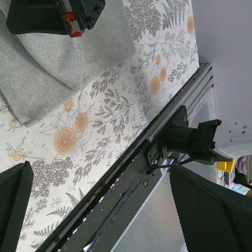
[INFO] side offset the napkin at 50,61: left: 62 millimetres
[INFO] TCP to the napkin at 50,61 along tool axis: 175 millimetres
